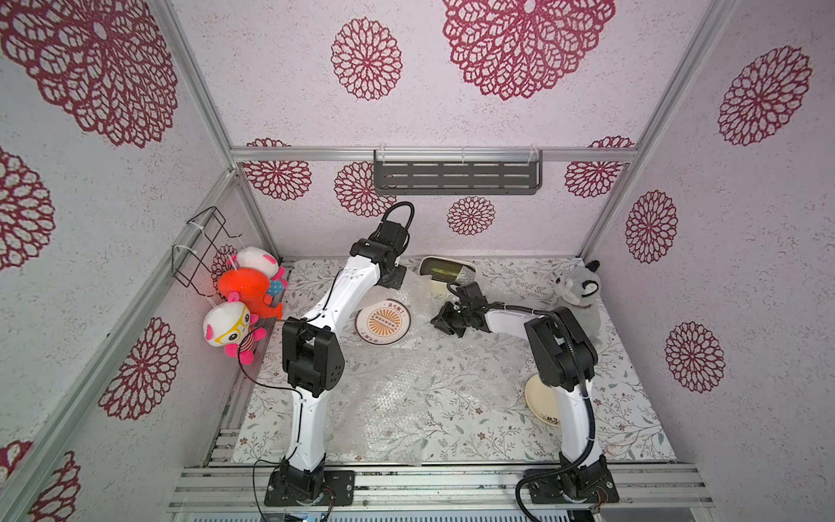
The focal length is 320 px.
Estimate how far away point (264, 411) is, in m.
0.88
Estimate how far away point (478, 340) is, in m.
1.01
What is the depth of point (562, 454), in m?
0.68
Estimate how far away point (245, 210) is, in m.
1.07
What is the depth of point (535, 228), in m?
1.19
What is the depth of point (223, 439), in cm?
84.5
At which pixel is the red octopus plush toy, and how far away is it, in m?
(236, 280), 0.908 m
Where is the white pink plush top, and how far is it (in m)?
(252, 257), 0.959 m
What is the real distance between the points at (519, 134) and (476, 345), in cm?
62.9
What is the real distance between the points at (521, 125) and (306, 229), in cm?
78.0
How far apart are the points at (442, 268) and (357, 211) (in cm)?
35.5
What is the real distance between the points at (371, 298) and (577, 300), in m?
0.64
